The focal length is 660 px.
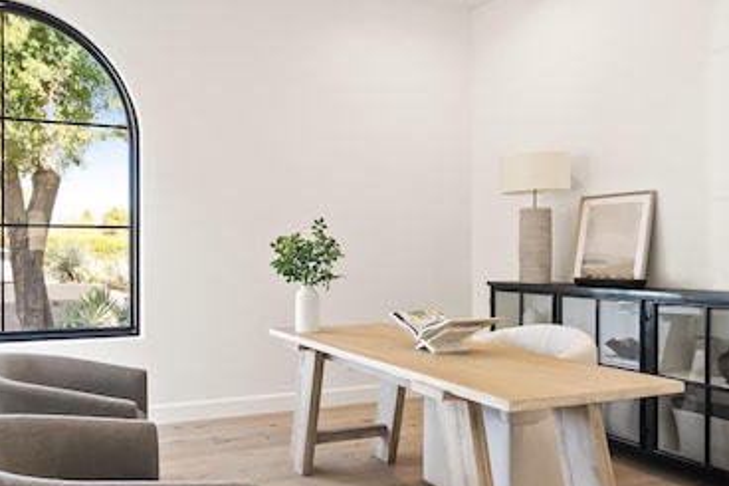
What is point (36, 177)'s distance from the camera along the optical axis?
376cm

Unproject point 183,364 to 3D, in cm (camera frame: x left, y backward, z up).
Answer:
(116, -406, -77)

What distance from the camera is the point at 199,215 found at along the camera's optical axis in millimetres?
4144

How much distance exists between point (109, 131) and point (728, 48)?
3.45 m

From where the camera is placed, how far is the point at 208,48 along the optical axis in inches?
166

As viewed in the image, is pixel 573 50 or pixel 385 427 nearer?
pixel 385 427

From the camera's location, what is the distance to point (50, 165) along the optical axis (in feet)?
12.5

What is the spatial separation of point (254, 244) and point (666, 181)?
96.2 inches

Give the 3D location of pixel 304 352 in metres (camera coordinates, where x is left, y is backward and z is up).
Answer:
(0.31, -3.22, -0.54)

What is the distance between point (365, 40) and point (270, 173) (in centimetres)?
124

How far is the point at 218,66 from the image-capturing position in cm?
426

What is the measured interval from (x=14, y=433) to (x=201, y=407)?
2634 millimetres

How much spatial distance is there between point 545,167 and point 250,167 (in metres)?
1.85

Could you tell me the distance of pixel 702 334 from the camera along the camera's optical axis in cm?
334

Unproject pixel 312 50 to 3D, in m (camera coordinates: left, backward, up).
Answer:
(0.38, -4.61, 1.33)

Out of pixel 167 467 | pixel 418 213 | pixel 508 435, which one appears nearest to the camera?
pixel 508 435

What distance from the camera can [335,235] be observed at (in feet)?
15.3

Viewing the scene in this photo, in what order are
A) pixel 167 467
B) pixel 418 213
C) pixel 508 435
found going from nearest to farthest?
pixel 508 435
pixel 167 467
pixel 418 213

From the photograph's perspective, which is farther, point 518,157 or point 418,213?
point 418,213

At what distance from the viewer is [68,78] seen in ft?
12.7

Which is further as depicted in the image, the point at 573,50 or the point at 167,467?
the point at 573,50

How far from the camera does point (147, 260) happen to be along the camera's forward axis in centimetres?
396

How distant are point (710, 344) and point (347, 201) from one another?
2.35 m
